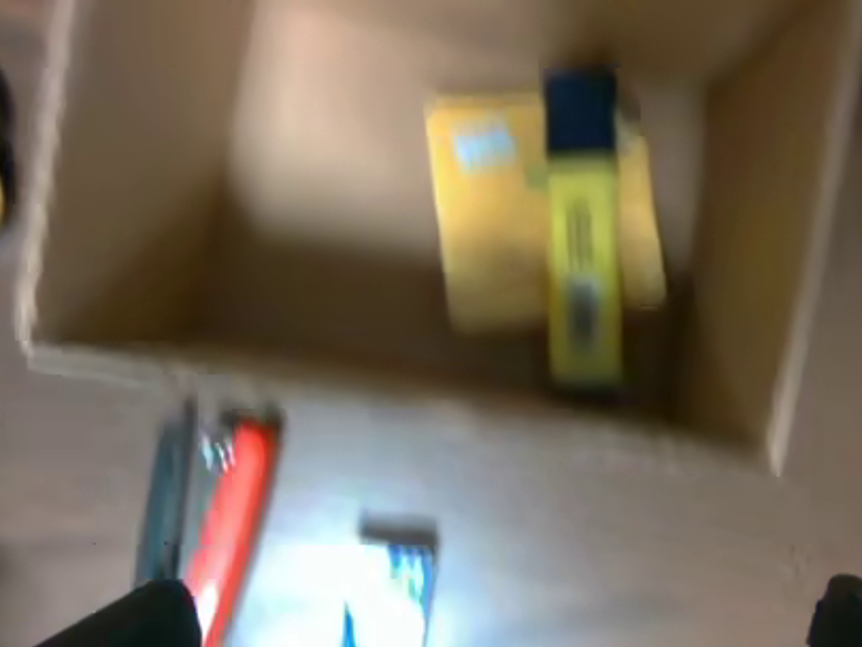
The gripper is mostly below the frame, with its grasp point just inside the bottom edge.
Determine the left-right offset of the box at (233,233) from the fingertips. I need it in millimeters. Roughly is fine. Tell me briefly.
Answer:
Around 101mm to the left.
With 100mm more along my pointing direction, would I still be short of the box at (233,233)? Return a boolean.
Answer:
True
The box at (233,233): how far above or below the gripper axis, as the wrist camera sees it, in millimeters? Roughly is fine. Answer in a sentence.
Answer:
Nudge it 14mm up.
